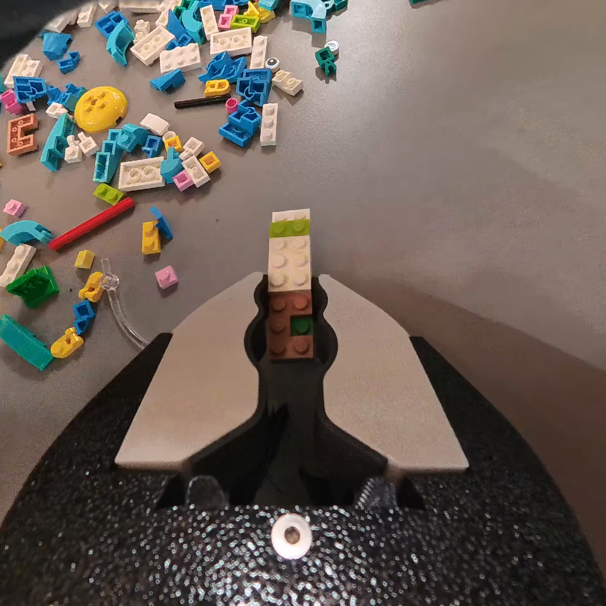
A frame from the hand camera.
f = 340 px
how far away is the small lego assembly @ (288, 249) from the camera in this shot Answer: 13.1 cm
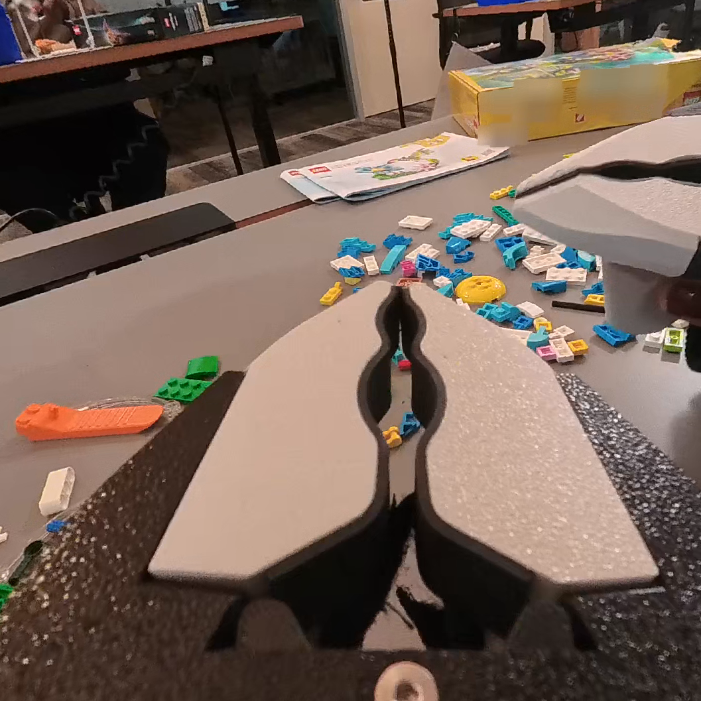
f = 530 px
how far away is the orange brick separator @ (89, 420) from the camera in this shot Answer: 28.6 cm
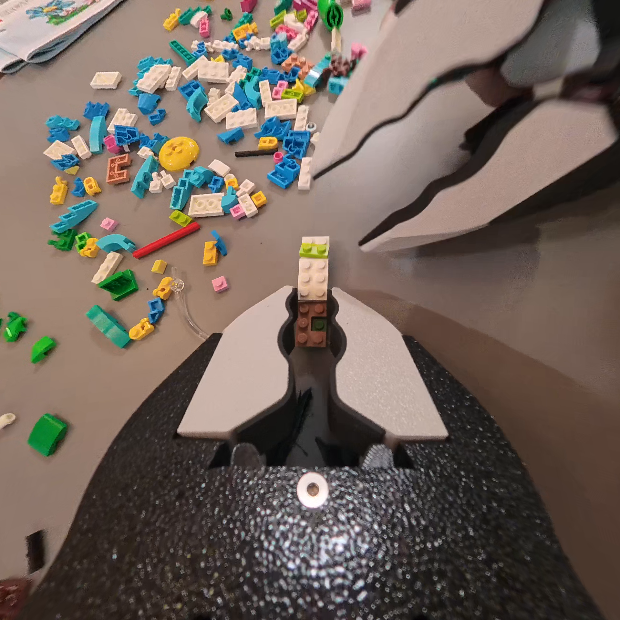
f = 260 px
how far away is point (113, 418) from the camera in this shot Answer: 14.5 cm
